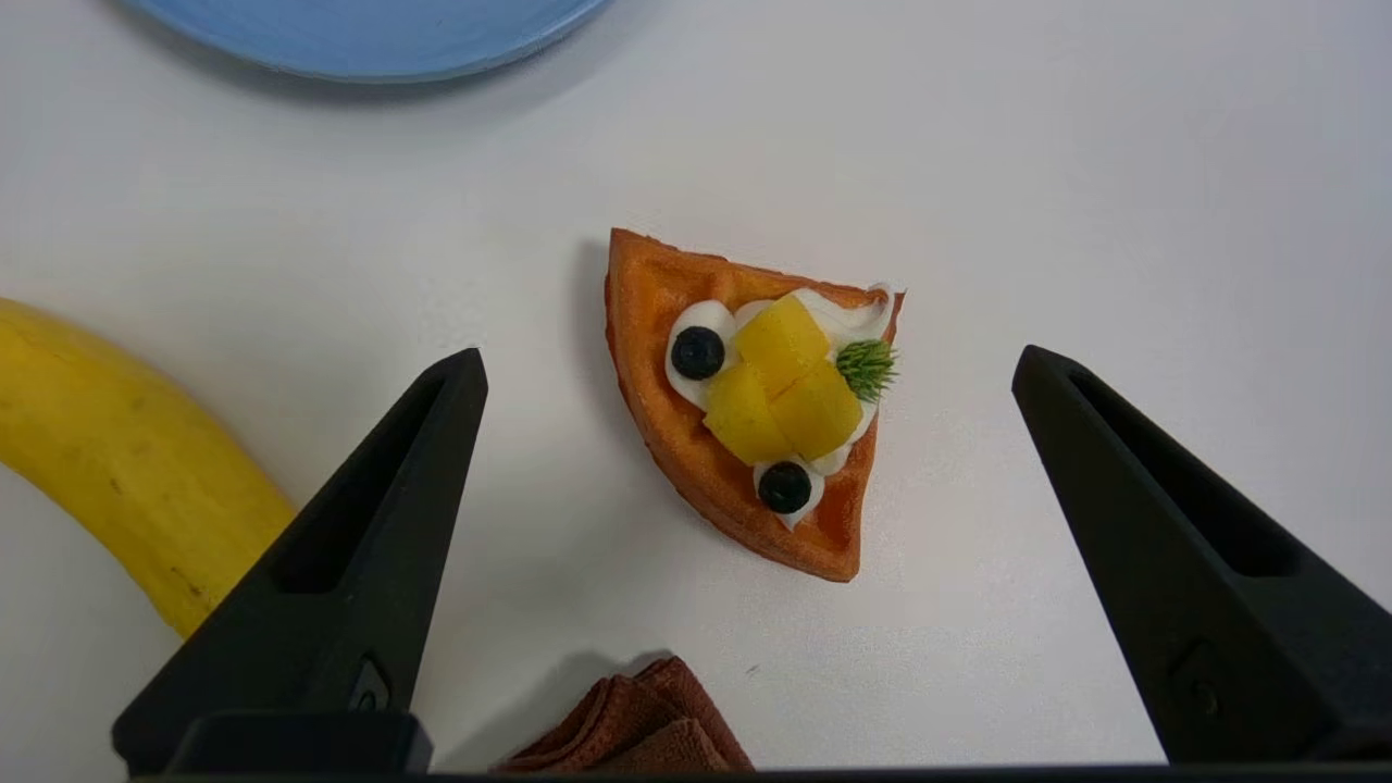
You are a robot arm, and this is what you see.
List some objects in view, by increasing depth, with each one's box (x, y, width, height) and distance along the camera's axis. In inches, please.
1. yellow banana: [0, 299, 294, 338]; 6.4 in
2. brown cloth: [495, 657, 259, 117]; 7.3 in

